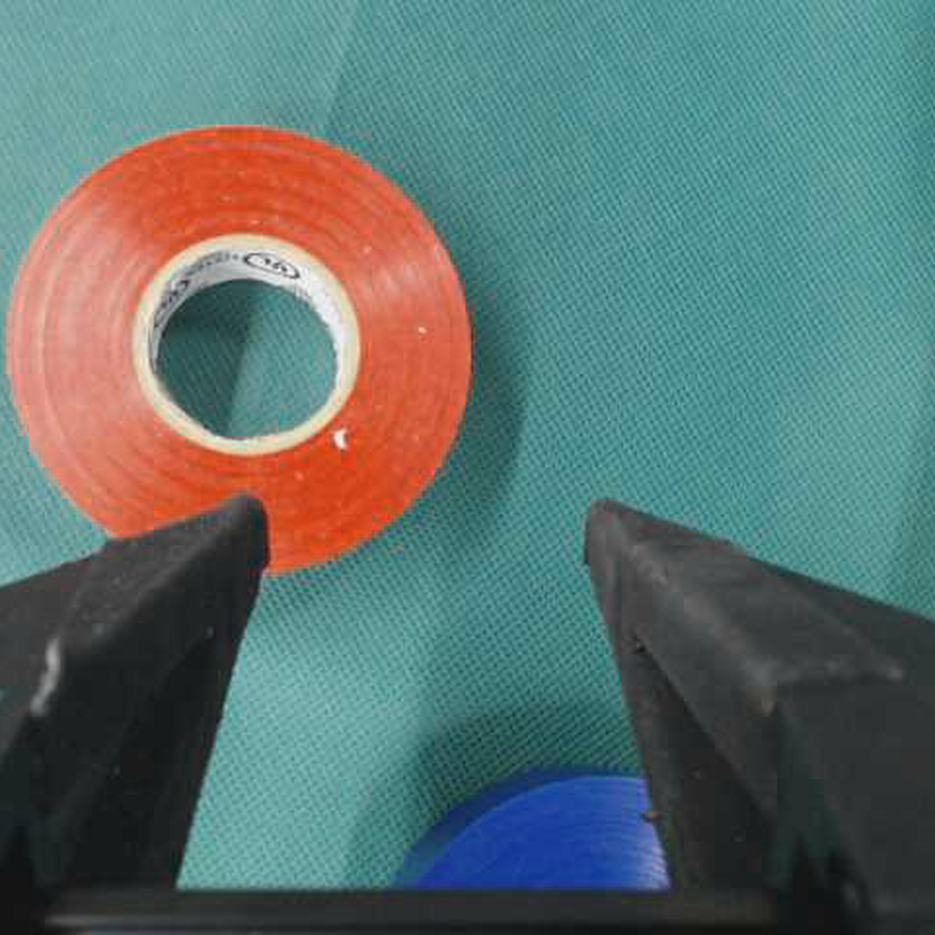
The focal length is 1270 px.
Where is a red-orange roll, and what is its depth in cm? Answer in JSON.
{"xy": [199, 209], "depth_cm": 20.7}
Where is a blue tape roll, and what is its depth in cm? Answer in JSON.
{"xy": [558, 828], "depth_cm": 20.5}
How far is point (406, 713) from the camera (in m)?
0.219
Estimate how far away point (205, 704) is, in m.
0.137
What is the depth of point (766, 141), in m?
0.245
